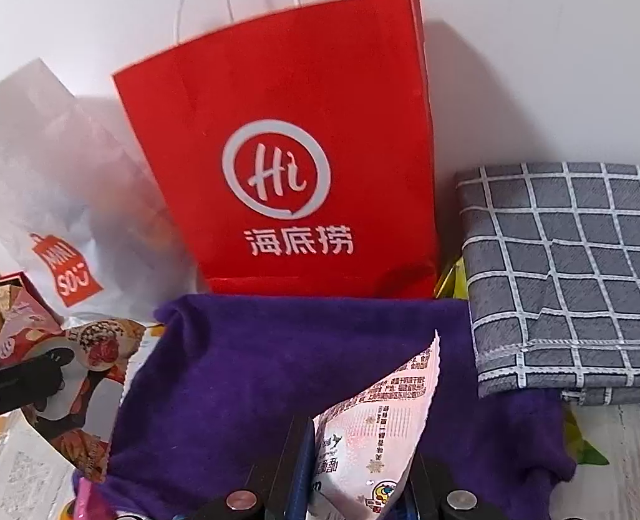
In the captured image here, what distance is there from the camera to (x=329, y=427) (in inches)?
3.92

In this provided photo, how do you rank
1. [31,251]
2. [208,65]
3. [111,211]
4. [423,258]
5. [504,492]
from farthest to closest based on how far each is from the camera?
[31,251] → [111,211] → [423,258] → [208,65] → [504,492]

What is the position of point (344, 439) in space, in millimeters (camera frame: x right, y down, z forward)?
(6, 47, 93)

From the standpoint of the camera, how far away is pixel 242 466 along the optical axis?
253 mm

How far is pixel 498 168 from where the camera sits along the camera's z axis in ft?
1.134

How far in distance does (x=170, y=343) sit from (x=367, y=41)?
0.303m

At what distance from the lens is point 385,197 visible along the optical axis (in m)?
0.275

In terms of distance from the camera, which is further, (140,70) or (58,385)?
(140,70)

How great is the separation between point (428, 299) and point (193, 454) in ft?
0.765

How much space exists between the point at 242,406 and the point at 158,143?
22.8cm

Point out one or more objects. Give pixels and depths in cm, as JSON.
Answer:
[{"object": "folded grey checked cloth", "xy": [612, 273], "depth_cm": 25.4}, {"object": "thin pale pink sachet", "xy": [375, 440], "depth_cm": 8.7}]

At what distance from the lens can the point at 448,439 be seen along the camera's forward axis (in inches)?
9.33

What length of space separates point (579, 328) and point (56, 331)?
32.0 centimetres

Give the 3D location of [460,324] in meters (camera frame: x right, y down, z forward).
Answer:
(0.112, 0.049, 0.290)

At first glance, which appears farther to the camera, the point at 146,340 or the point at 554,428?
the point at 146,340

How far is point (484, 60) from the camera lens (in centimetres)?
29.6

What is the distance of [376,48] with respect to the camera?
212mm

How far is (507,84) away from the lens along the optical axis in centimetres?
30.4
